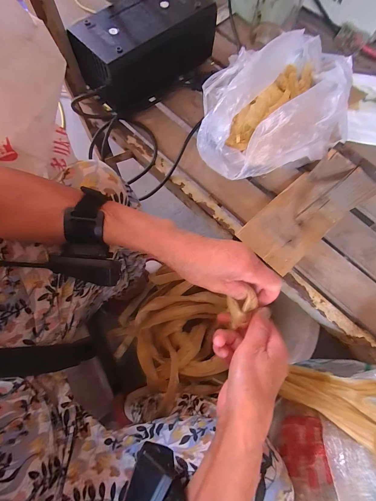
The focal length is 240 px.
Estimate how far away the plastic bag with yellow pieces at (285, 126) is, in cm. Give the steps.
Edge pixels: (203, 105), (347, 105)
Real span ≈ 21.5 cm
Apparent span = 347 − 203 = 144 px
Depth = focal length × real span ÷ apparent span = 240 × 21.5 ÷ 144 = 35.8 cm
